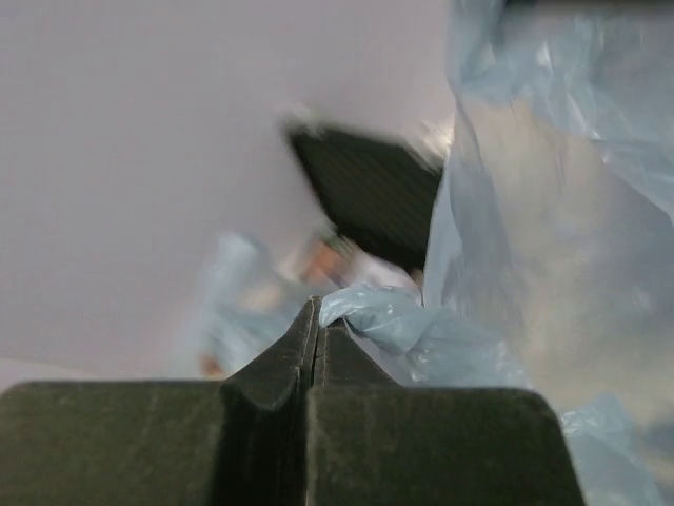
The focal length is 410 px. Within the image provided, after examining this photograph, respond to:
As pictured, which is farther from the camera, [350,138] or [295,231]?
[295,231]

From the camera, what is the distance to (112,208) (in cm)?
53.3

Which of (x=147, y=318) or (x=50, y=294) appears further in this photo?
(x=147, y=318)

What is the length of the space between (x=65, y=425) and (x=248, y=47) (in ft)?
1.785

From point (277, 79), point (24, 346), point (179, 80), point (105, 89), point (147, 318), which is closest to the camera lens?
point (105, 89)

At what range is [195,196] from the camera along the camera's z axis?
58.8 centimetres

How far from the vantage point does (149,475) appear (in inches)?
1.16

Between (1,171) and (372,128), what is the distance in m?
0.499

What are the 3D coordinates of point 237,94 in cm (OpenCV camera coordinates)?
(-13.2, -21.0, 52.8)

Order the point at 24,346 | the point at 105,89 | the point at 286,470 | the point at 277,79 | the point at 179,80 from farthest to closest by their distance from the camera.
the point at 24,346 > the point at 277,79 > the point at 179,80 > the point at 105,89 > the point at 286,470

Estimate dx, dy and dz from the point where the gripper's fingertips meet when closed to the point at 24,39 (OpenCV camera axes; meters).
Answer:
(-0.287, -0.222, 0.231)

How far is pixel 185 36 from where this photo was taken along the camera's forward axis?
17.82 inches

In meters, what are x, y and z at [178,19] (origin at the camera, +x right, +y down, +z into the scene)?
(-0.173, -0.256, 0.438)

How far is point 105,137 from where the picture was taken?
0.474 meters

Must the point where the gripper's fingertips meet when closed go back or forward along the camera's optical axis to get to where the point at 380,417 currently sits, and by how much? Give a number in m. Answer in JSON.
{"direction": "back", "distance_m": 0.117}

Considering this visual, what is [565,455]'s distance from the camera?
1.22 inches

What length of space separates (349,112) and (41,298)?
51.4 cm

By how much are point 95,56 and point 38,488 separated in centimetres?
50.3

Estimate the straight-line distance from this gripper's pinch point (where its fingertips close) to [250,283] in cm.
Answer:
30.8

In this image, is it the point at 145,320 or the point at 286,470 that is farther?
the point at 145,320

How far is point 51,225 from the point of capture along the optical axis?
1.648 feet

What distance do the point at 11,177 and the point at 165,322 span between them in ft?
1.115

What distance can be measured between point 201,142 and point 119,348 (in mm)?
391

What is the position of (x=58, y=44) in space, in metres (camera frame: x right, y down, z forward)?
(-0.273, -0.207, 0.395)

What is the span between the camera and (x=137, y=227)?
56.9 cm

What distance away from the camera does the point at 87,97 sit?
1.436 ft

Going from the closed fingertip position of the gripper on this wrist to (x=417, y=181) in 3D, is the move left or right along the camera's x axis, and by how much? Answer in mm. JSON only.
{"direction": "right", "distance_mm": 98}
